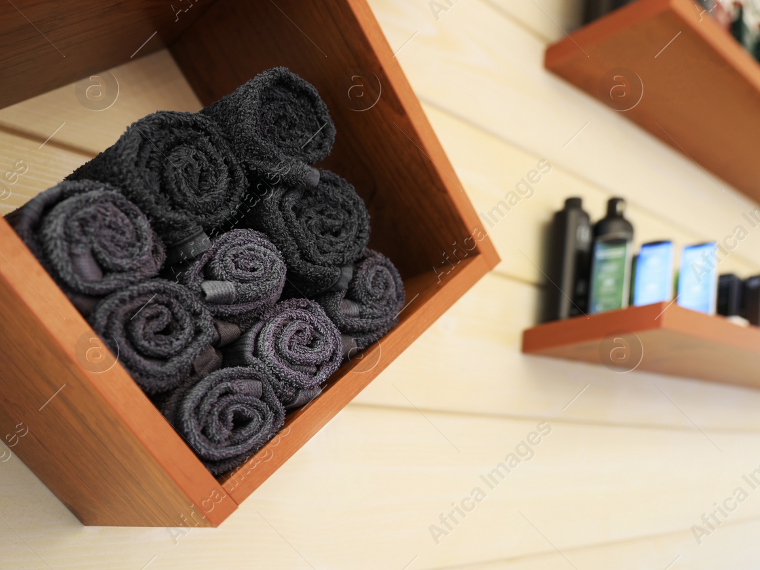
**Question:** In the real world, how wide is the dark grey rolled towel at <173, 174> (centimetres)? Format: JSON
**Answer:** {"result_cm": 9.4}

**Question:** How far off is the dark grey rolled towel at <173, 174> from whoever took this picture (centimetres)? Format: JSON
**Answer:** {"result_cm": 67.7}

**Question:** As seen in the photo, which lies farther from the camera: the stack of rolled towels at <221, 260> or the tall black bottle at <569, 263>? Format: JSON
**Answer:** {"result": "tall black bottle"}

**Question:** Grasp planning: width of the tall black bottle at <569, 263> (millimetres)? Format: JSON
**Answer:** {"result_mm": 60}

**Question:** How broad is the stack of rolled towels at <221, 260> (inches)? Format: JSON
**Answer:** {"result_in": 10.3}

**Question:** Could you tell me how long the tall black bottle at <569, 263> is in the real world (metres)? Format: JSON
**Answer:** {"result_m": 0.184}

